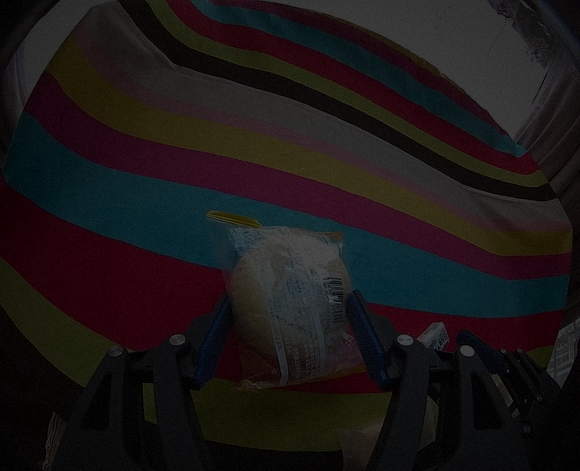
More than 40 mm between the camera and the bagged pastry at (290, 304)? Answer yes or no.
Yes.
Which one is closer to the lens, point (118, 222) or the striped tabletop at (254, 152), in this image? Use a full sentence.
Comparing point (118, 222) with the striped tabletop at (254, 152), the nearer to the camera is point (118, 222).
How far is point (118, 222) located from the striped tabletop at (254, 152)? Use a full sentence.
The distance separating point (118, 222) and the striped tabletop at (254, 152) is roughly 137 mm.
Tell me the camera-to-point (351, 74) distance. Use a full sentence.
Along the camera's viewing axis, point (351, 74) is 297 mm out.
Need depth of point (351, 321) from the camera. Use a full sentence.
The estimated depth of point (351, 321) from the camera is 99 mm.
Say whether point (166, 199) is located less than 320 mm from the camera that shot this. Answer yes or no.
Yes.
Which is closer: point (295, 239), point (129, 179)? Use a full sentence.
Between point (295, 239) and point (129, 179), the one more in the foreground is point (295, 239).
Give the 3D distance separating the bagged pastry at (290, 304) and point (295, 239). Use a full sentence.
The bagged pastry at (290, 304) and point (295, 239) sit about 36 mm from each other.
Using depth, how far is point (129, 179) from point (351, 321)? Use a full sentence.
From point (129, 179) to point (351, 321) it is 202 mm.
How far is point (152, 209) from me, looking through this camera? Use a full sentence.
The range from the camera to point (152, 209) is 148 mm.
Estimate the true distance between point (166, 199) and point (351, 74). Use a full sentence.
The estimated distance from point (351, 74) to point (166, 199) is 359 mm.
